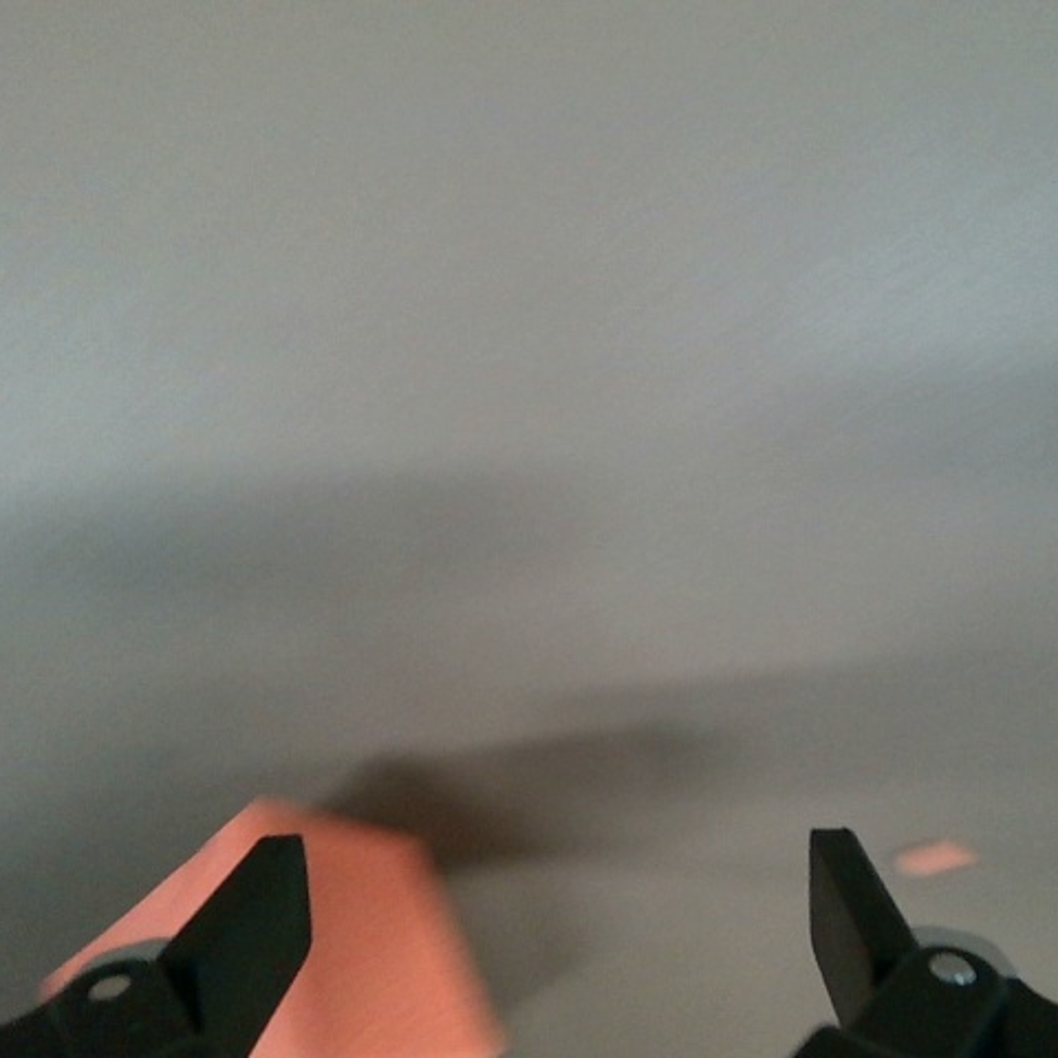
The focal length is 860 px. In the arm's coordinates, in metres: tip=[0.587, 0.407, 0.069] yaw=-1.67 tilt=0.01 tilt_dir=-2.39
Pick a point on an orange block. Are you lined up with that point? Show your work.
Orange block: at (380, 970)
Going straight down, the gripper lands at: (571, 722)
Error right in the image: about -0.041 m
Error up in the image: about -0.036 m
Image right, in the arm's axes = (cos(yaw), sin(yaw)) = (cos(-1.67), sin(-1.67)) = (-0.099, -0.995)
Image up, in the arm's axes = (-sin(yaw), cos(yaw)) = (0.995, -0.099)
Move = error right * image right + error up * image up = -0.041 * (-0.099, -0.995) + (-0.036) * (0.995, -0.099) = (-0.032, 0.044) m
Goal = tip + move = (0.587, 0.407) + (-0.032, 0.044) = (0.555, 0.451) m
Distance to move = sqrt((-0.032)^2 + 0.044^2) = 0.054 m
Lined up (within 0.02 m)? 0.054 >= 0.02, so no
